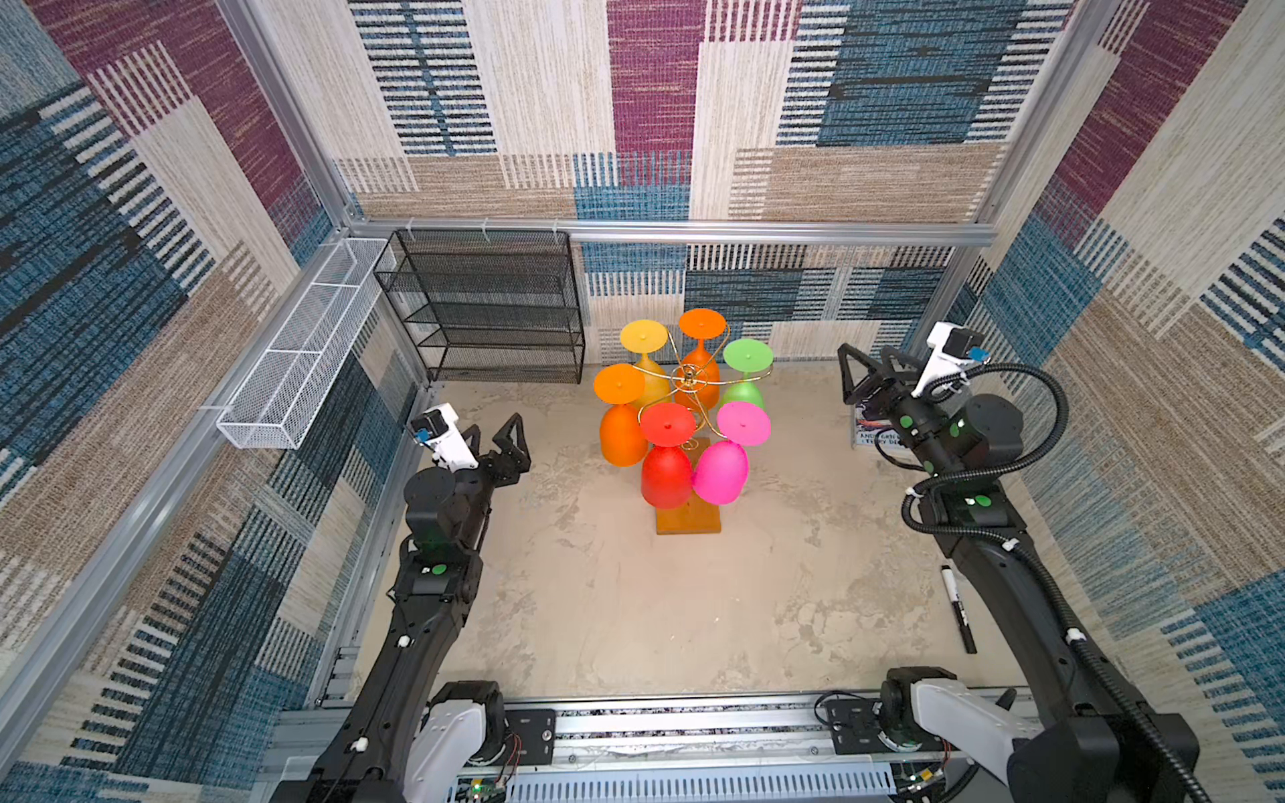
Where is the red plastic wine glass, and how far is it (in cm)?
(666, 476), 75.8 cm
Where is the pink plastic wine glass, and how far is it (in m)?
(720, 479), 0.784 m
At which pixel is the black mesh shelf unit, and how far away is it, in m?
(475, 306), 1.126 m
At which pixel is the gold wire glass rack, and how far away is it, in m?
(690, 518), 0.961 m
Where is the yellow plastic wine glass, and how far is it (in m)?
(644, 336), 0.806 m
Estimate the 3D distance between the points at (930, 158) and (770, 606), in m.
0.836
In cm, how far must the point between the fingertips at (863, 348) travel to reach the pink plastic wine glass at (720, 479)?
28.0
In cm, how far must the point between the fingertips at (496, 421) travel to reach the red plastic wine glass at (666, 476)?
26.7
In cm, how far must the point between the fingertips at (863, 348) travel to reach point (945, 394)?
12.8
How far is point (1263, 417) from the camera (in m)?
0.547
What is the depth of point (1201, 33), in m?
0.602
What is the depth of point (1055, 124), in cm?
82.2
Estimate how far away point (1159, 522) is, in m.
0.663
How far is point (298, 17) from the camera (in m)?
0.718
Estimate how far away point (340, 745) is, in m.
0.421
